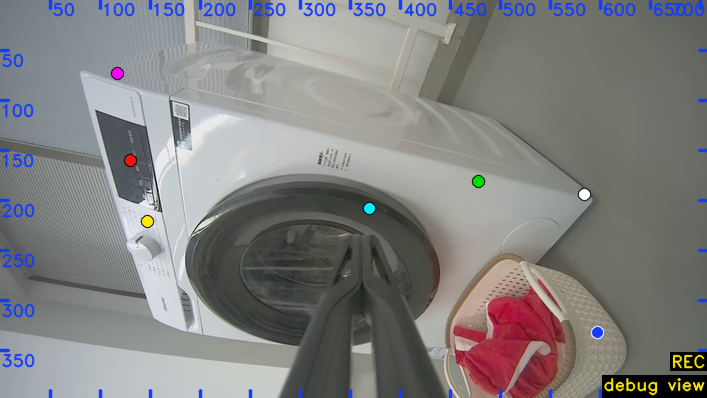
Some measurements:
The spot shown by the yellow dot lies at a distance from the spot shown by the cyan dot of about 389 millimetres.
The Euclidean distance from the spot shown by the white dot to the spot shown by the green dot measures 197 millimetres.
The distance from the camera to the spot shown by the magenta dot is 372 millimetres.
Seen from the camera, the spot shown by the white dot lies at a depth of 447 millimetres.
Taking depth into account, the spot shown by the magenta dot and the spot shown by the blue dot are 750 millimetres apart.
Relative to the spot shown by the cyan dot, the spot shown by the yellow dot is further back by 65 millimetres.
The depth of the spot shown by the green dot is 420 millimetres.
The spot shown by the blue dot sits 348 millimetres from the camera.
